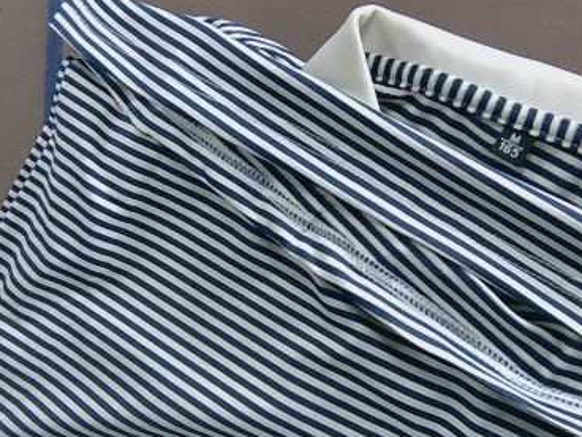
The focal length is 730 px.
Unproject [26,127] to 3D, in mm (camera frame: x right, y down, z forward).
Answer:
(-135, -46, 391)

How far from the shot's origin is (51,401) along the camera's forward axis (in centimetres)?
29.6

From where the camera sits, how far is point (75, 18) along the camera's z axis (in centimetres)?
30.6

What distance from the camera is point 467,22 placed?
0.318 metres

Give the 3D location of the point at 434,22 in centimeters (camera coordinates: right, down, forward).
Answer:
(6.3, -8.5, 32.3)

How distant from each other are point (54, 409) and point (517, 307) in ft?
0.604

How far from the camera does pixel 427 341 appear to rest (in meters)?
0.240

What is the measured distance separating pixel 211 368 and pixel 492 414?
0.345 feet

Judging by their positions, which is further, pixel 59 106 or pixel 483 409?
pixel 59 106

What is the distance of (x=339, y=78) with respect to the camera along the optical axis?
29.1cm

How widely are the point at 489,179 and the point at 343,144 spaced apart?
53mm

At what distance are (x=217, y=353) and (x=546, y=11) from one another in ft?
0.641

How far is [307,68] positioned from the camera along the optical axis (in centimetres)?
30.1

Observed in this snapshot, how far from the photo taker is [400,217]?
0.830 feet

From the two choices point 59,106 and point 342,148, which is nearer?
point 342,148

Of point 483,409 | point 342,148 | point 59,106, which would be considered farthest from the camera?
point 59,106

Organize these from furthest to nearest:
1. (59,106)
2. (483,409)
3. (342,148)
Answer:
(59,106)
(342,148)
(483,409)

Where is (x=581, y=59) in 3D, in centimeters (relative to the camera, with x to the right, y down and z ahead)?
(12.0, -6.6, 29.9)

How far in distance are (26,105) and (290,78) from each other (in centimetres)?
18.0

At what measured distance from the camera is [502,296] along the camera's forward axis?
0.784 ft

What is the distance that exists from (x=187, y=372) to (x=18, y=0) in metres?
0.236

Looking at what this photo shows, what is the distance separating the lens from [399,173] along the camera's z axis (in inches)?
10.10

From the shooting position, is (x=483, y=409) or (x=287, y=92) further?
(x=287, y=92)
